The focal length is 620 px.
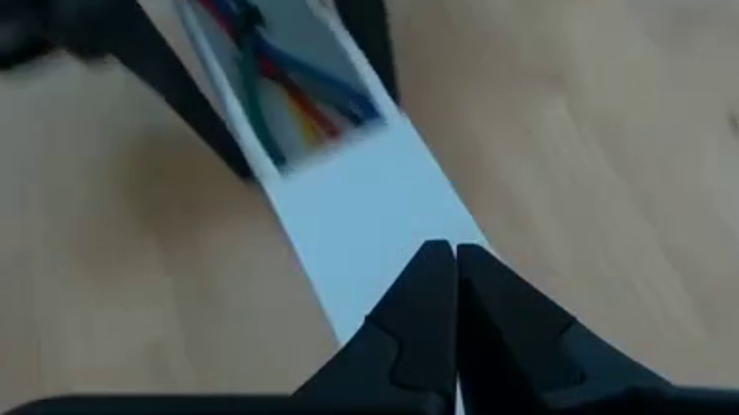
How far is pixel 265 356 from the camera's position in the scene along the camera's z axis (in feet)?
0.77

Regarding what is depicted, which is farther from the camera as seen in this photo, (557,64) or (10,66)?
(557,64)

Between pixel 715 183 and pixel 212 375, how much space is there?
204 millimetres

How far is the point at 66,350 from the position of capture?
0.793 feet

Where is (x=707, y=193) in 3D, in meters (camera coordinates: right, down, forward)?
(0.131, -0.006, 0.237)

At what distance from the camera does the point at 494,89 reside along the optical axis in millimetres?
264

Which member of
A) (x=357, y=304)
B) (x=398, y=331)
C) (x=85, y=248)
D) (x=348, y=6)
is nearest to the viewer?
(x=398, y=331)

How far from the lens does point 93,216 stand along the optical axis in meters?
0.26

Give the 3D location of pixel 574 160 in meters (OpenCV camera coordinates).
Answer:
(0.083, -0.019, 0.248)

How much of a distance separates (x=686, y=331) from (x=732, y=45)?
128mm

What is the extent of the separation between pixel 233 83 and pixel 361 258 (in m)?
0.08

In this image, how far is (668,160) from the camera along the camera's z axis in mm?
244

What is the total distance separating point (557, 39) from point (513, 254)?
10.2cm

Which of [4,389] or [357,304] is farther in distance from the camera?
[4,389]

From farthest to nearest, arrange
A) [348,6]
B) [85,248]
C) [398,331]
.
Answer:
[85,248]
[348,6]
[398,331]

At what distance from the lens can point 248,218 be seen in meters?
0.25

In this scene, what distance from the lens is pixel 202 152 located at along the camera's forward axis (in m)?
0.27

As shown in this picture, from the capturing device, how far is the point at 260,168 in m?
0.21

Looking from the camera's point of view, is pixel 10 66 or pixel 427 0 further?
pixel 427 0

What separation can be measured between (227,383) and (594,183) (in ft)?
0.52

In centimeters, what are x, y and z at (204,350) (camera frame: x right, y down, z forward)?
(-6.1, 5.3, 23.7)

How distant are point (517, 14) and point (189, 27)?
5.70 inches

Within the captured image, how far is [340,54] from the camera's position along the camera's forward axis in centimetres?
22.0
